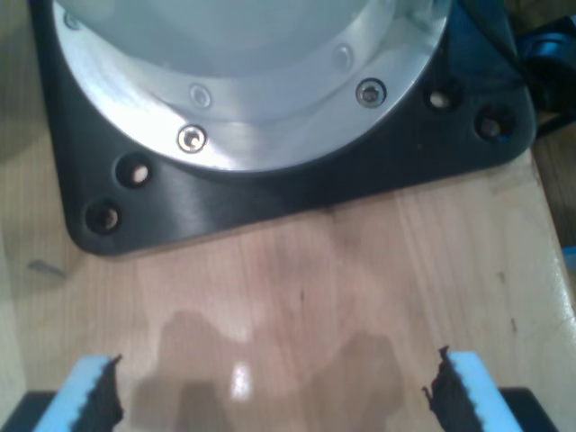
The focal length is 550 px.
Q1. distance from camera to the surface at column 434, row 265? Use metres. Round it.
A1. The estimated depth of the surface at column 434, row 265 from the camera is 0.17 m.

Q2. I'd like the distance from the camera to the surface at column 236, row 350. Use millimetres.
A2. Seen from the camera, the surface at column 236, row 350 lies at a depth of 170 mm.

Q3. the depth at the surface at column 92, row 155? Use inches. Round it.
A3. The distance between the lens and the surface at column 92, row 155 is 7 in.

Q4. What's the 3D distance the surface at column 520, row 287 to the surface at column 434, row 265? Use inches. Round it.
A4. The distance separating the surface at column 520, row 287 and the surface at column 434, row 265 is roughly 1 in.

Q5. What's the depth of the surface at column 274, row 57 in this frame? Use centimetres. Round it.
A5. The surface at column 274, row 57 is at a depth of 10 cm.

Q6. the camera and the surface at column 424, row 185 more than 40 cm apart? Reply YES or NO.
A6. NO

